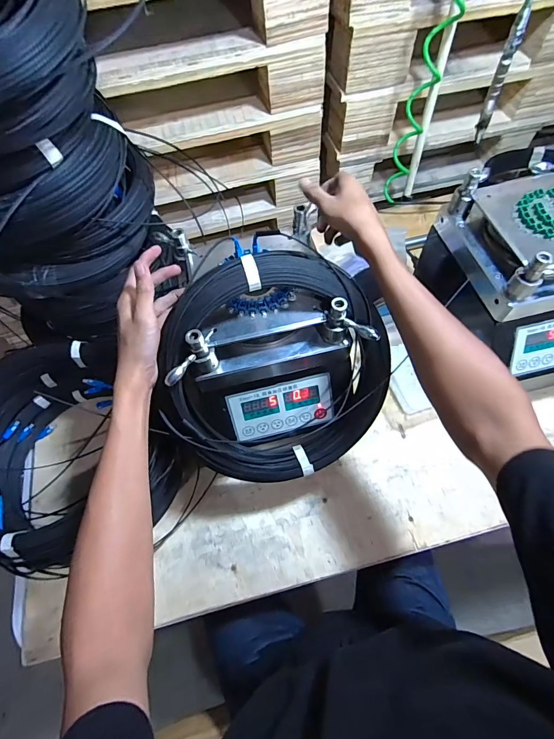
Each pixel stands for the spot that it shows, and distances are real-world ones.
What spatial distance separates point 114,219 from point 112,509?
453mm

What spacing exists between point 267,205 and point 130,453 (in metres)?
0.84

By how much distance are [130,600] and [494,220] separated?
2.135 feet

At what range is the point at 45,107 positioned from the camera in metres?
0.46

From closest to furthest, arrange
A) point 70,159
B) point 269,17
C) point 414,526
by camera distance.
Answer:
1. point 70,159
2. point 414,526
3. point 269,17

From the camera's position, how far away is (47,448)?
0.68 meters

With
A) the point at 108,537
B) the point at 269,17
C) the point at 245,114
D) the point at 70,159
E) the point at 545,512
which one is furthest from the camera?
the point at 245,114

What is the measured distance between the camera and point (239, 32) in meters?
0.72

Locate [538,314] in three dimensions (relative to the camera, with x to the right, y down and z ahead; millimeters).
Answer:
(450, -95, 624)

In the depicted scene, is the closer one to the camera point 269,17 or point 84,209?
point 84,209

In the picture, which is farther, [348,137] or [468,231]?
[348,137]

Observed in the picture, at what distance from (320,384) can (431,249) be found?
35.4 centimetres

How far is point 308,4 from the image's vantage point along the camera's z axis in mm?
642

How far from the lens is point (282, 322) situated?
1.514ft

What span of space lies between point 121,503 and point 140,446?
0.06 meters

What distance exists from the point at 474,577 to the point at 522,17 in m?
0.93

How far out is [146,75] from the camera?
671 mm

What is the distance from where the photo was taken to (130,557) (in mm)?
348

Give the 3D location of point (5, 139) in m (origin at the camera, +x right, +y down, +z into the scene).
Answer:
(-0.328, -0.277, 0.438)

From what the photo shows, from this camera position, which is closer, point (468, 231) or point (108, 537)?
point (108, 537)

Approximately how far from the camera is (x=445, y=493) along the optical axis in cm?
60.4

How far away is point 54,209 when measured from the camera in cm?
52.0

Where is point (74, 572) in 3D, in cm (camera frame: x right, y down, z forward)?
(-18.5, 18.6, 33.1)
